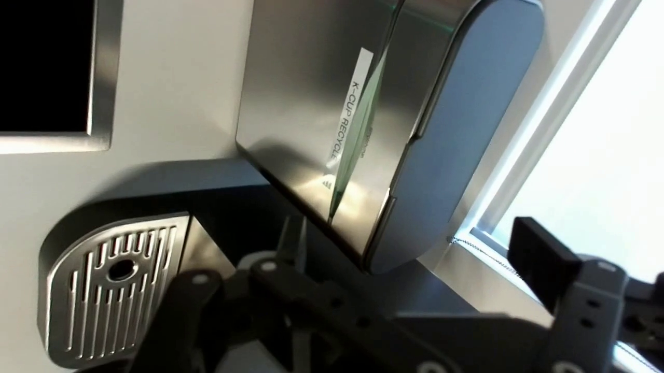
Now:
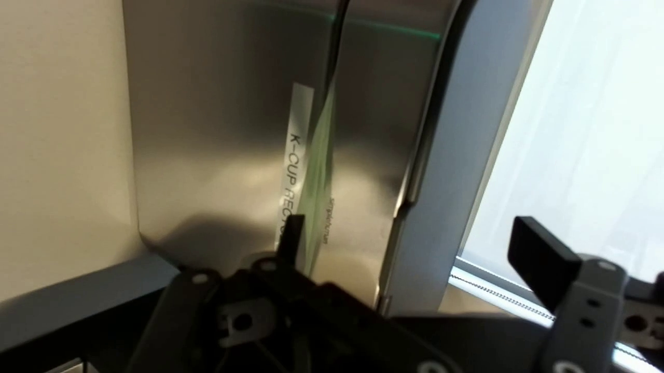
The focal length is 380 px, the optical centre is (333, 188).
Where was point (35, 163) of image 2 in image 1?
[184, 76]
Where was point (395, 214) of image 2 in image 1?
[407, 143]
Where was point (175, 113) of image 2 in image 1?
[278, 57]
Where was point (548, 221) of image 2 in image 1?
[582, 220]
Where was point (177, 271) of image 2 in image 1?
[253, 177]
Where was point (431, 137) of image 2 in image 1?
[439, 95]
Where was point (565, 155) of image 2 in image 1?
[614, 160]
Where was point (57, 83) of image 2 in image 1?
[207, 24]
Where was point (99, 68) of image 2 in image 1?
[233, 17]
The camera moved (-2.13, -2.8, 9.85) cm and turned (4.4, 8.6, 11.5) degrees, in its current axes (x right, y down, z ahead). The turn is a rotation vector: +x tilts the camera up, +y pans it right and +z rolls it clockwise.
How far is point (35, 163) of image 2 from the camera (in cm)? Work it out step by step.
Same point in image 1: (184, 76)
Lens distortion: small
With the camera's turn undone = (184, 76) rotated by (-4.4, -8.6, -11.5) degrees = (99, 139)
Shift in x = 99 - 35 = 64 px
Pixels from centre = 99 - 333 = -234 px
Depth = (focal length · move right - pixels from centre · move ahead) / shift = (380 · (-2.13) - (-234) · 9.85) / 64 = (-809.4 - (-2304.9)) / 64 = 1495.5 / 64 = 23.4 cm
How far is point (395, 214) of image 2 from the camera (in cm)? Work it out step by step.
Same point in image 1: (407, 143)
Lens distortion: small
With the camera's turn undone = (407, 143) rotated by (-4.4, -8.6, -11.5) degrees = (342, 165)
Shift in x = 342 - 395 = -53 px
Pixels from centre = 342 - 333 = 9 px
Depth = (focal length · move right - pixels from centre · move ahead) / shift = (380 · (-2.13) - 9 · 9.85) / (-53) = (-809.4 - 88.65) / (-53) = -898.05 / (-53) = 16.9 cm
